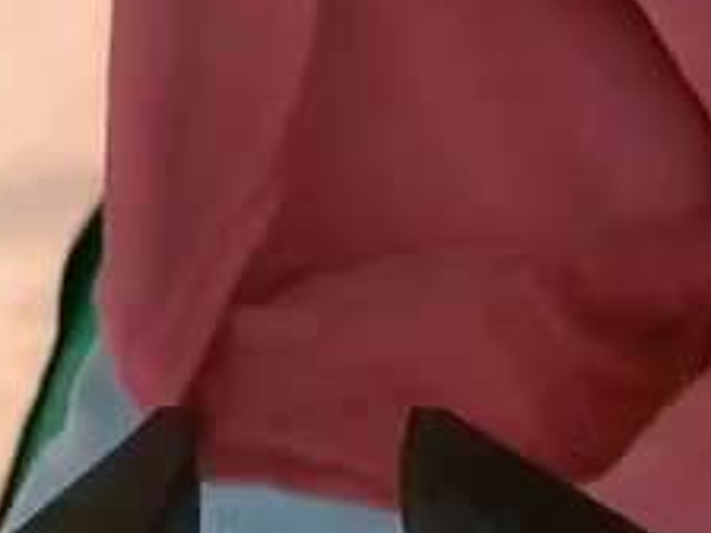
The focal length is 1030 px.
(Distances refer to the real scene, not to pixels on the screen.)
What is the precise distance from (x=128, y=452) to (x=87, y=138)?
0.224 meters

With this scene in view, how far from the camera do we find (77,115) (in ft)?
0.989

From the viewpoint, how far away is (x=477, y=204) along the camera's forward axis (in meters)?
0.201

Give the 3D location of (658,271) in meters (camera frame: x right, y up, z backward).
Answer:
(0.053, -0.001, -0.198)

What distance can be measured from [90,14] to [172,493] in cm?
26.0

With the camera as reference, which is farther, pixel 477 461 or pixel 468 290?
pixel 468 290

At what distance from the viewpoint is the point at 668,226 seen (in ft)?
0.659

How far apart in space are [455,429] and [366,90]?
11.3 cm

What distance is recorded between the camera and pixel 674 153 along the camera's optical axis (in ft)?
0.673

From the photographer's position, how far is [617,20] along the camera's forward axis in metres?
0.211

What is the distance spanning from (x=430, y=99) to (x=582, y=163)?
31 millimetres

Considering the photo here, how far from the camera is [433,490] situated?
92mm

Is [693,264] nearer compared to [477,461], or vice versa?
[477,461]

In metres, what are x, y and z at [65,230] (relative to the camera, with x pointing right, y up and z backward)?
(-0.083, 0.011, -0.285)

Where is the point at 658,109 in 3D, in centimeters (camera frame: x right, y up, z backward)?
(5.6, 3.0, -20.7)

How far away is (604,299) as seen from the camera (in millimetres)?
196

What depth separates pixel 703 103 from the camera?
20.2 centimetres

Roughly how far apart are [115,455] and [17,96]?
241 mm

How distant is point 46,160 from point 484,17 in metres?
0.146

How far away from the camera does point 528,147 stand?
204mm
